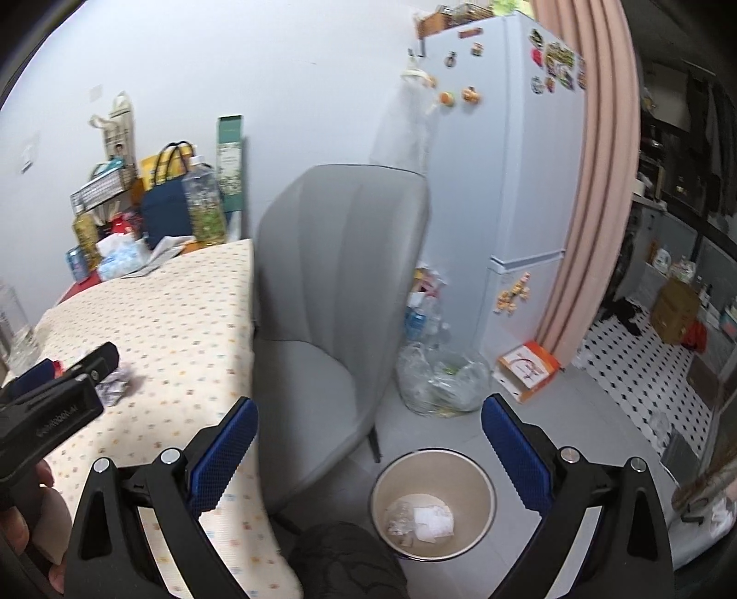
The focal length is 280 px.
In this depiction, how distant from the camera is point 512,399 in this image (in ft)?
3.573

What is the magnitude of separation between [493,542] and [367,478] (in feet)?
1.628

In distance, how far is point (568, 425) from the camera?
93.5 centimetres

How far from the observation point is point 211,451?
7.0 centimetres

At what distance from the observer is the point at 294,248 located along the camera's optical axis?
67.2cm

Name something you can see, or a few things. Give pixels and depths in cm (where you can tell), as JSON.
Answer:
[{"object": "grey chair", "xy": [332, 295], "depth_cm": 66.4}, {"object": "clear plastic bag", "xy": [438, 378]}, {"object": "orange box", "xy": [530, 369], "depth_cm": 108.7}, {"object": "fridge", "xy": [516, 161], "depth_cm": 64.4}, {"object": "cream waste bin", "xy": [479, 479], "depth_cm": 47.8}]

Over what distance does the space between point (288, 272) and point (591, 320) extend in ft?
4.006

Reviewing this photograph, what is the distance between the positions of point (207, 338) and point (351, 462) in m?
0.766

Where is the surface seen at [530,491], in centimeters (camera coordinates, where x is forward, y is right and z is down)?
(6.2, 4.9, 5.2)

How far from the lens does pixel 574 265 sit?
3.097 ft

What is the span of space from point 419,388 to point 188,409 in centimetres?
87.1

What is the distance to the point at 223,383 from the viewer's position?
0.277 metres

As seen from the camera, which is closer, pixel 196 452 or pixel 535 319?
pixel 196 452

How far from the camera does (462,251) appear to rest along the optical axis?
1003 millimetres

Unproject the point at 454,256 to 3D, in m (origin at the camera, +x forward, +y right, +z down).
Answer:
(1.049, 0.335, -0.233)

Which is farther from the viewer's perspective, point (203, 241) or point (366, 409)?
point (203, 241)

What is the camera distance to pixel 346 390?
63.9 centimetres

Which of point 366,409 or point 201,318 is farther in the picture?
point 366,409
